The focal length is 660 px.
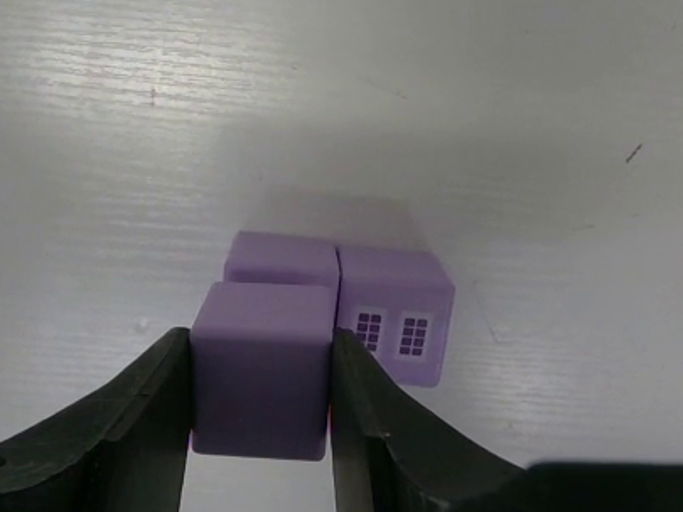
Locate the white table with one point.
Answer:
(574,64)

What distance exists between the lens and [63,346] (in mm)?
203

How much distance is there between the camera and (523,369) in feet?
0.700

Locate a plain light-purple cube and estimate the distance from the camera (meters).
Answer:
(263, 384), 0.134 meters

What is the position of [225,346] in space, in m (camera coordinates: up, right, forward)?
(-0.018, -0.023, 0.131)

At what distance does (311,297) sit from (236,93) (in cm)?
6.8

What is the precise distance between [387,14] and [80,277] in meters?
0.118

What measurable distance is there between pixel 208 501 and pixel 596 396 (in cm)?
13.2

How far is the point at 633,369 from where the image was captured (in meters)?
0.215

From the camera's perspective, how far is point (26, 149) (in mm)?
185

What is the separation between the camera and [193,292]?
200 millimetres

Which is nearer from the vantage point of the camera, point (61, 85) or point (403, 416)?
point (403, 416)

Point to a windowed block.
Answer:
(393, 314)

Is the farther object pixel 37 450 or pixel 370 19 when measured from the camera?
pixel 370 19

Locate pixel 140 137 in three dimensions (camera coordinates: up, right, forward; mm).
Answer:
(34, -58, 186)

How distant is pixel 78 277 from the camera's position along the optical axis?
0.197m

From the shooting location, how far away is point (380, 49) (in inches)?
7.19

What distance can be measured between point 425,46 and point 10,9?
0.114m

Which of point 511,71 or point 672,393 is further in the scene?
point 672,393

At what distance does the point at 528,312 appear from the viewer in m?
0.208
